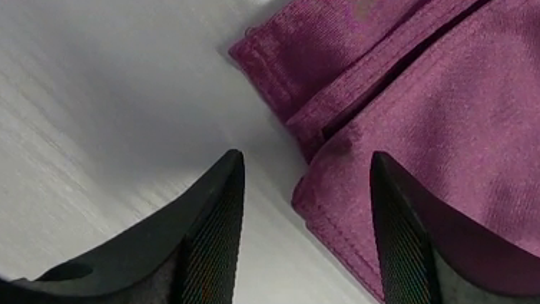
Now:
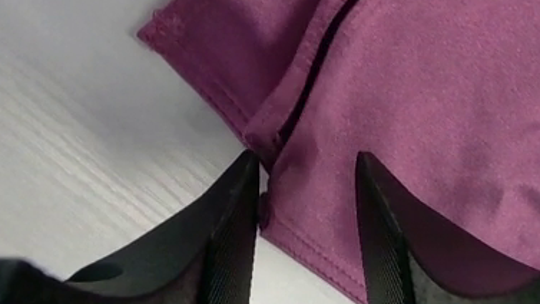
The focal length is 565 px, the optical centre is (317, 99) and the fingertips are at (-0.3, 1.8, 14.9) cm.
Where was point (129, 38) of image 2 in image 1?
[218, 55]
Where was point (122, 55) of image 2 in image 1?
[208, 71]
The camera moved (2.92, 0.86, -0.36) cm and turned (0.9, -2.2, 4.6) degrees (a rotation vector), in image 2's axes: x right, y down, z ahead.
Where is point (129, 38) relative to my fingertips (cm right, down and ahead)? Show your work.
Match in image 1: (218, 55)
Lens distortion: small
With the camera's turn undone = (218, 55) rotated by (-0.9, 2.2, -4.6) degrees = (237, 71)
Disparity in x = 237 - 129 = 108 px
Pixels from centre = 237 - 317 = -80 px
Depth = (focal length * move right - pixels from centre * move ahead) / disparity = (565 * 2.92 - (-80) * (-0.36)) / 108 = (1649.8 - 28.8) / 108 = 1621 / 108 = 15.0 cm
Right of the camera = (x - centre x) * depth / focal length = (129 - 317) * 15.0 / 565 = -5.0 cm
Down from the camera = (y - centre y) * depth / focal length = (38 - 99) * 15.0 / 565 = -1.6 cm
From the fingertips = (right, down, depth) - fingertips = (-5.0, -1.6, 15.0) - (-0.3, 1.8, 14.9) = (-4.7, -3.4, 0.1) cm
Would the fingertips close on that exact spot? no
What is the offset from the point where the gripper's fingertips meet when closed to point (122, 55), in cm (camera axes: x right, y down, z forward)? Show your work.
Match in image 1: (208, 71)
Lens distortion: small
With the camera's turn undone = (208, 71) rotated by (-0.9, 2.2, -4.6) degrees = (229, 88)
Disparity in x = 229 - 122 = 107 px
Pixels from centre = 229 - 317 = -88 px
Depth = (focal length * move right - pixels from centre * move ahead) / disparity = (565 * 2.92 - (-88) * (-0.36)) / 107 = (1649.8 - 31.68) / 107 = 1618.12 / 107 = 15.1 cm
Right of the camera = (x - centre x) * depth / focal length = (122 - 317) * 15.1 / 565 = -5.2 cm
Down from the camera = (y - centre y) * depth / focal length = (55 - 99) * 15.1 / 565 = -1.2 cm
From the fingertips = (right, down, depth) - fingertips = (-5.2, -1.2, 15.1) - (-0.3, 1.8, 14.9) = (-4.9, -3.0, 0.2) cm
Would the fingertips close on that exact spot? no
